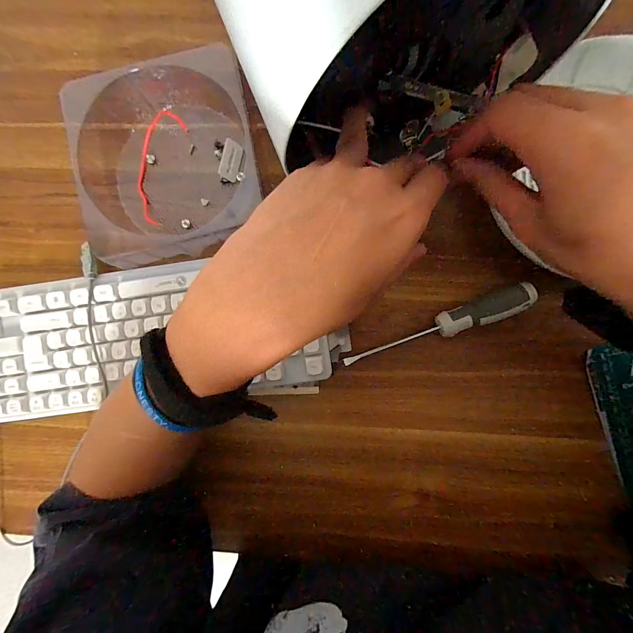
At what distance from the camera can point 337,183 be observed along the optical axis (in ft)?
0.528

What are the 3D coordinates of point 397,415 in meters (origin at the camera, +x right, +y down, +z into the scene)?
(0.080, 0.097, 0.320)

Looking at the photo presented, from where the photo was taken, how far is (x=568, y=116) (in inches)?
5.85

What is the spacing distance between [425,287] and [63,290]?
1.153ft

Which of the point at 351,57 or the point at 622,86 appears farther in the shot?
the point at 622,86

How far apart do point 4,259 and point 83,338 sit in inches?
5.45

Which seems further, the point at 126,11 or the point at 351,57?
the point at 126,11

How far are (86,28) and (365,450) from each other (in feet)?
1.724

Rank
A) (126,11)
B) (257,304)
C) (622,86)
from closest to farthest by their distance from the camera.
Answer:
(257,304)
(622,86)
(126,11)

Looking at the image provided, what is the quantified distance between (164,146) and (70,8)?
0.190m

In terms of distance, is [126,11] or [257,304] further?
[126,11]

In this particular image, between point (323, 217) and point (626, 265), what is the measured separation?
0.496 ft

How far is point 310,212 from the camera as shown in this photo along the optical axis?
14.9 centimetres

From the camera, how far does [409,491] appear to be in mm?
317

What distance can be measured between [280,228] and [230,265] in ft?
0.091

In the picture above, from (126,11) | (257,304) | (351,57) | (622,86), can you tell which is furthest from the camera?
(126,11)

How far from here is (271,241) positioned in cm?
14.0

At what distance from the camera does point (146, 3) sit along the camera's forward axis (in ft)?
1.148

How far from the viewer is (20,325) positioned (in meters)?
0.322

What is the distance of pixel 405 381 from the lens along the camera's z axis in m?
0.320

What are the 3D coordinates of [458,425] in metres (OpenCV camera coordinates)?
(0.139, 0.106, 0.318)

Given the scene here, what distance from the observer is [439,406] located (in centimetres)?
31.8

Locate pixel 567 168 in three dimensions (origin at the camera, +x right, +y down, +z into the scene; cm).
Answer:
(11.7, -6.9, 15.2)
